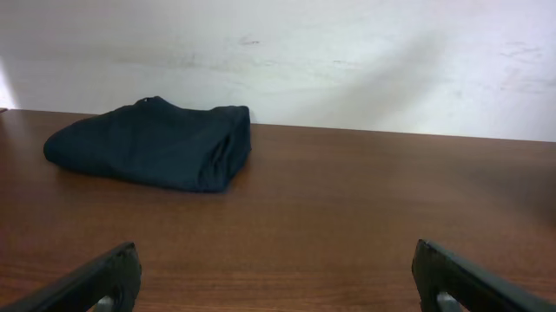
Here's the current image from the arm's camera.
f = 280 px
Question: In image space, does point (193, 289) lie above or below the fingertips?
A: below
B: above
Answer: A: below

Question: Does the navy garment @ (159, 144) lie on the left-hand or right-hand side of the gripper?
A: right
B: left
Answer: B: left

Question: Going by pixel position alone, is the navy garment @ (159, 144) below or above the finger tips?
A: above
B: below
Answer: A: above

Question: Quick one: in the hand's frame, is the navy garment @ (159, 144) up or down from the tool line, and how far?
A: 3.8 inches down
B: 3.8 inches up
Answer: A: 3.8 inches down

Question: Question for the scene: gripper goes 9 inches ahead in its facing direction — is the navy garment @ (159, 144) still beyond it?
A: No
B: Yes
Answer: B: Yes

